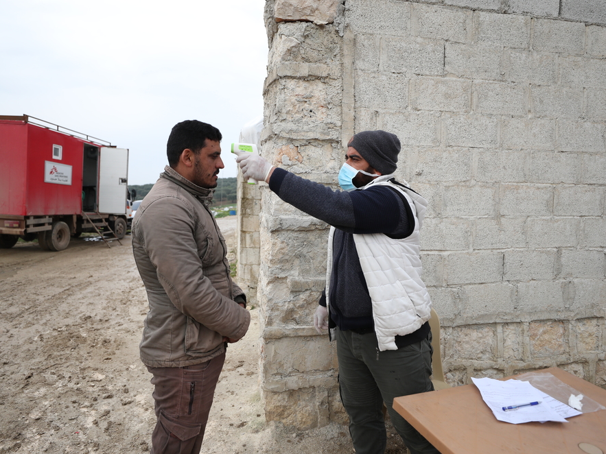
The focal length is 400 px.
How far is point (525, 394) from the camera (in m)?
1.604
